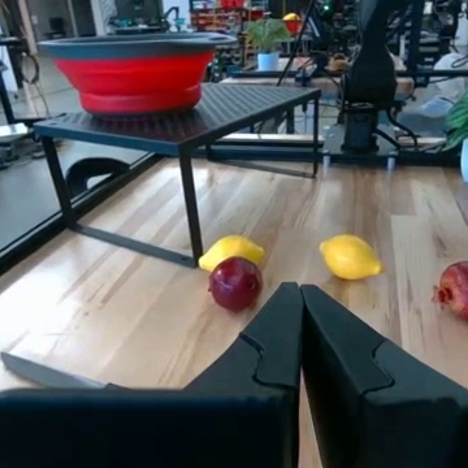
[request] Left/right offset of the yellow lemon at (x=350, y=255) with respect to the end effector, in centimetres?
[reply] Roughly 7 centimetres to the right.
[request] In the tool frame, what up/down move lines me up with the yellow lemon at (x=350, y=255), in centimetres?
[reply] The gripper should go 10 centimetres down.
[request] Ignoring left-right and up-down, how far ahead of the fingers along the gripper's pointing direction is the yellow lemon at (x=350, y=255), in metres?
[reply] About 0.28 metres along the axis.
